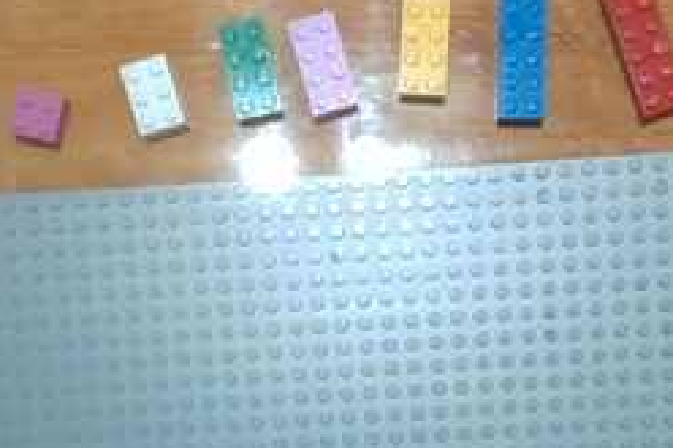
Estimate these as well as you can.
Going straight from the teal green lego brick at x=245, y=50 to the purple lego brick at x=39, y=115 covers seven centimetres.
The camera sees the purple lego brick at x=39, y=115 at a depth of forty-two centimetres.
